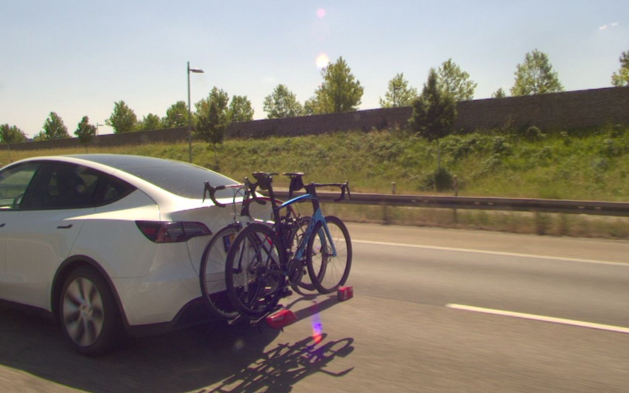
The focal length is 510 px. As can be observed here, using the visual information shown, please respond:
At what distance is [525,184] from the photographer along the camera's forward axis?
24627 millimetres

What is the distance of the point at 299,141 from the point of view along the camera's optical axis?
39929mm

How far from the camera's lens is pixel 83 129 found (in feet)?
180

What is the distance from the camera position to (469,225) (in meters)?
12.6

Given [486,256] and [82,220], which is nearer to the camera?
[82,220]

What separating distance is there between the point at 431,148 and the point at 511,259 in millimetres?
23784

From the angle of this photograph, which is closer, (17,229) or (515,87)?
(17,229)

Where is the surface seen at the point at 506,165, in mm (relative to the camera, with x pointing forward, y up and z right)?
(27614, 1640, 10405)

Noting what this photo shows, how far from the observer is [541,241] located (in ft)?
35.4

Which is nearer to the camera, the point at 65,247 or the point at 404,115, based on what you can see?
the point at 65,247

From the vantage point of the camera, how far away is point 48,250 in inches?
174

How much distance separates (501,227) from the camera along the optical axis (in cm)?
1219

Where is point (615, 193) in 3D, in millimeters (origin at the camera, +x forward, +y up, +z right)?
(22670, 152, 13316)

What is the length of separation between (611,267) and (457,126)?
2565cm

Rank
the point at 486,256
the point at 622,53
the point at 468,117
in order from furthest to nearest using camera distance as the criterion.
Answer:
the point at 468,117
the point at 622,53
the point at 486,256

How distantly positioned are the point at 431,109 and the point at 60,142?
64.9 metres

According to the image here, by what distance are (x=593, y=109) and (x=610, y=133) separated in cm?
194

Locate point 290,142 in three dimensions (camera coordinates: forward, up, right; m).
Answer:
(40.40, 4.11, -1.92)

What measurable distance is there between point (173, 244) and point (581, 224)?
12759 mm

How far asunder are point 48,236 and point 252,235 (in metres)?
1.97

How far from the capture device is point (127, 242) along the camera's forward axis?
389 cm

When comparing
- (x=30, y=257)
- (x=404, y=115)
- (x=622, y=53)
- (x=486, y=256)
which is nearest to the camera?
(x=30, y=257)

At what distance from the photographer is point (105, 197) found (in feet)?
14.5
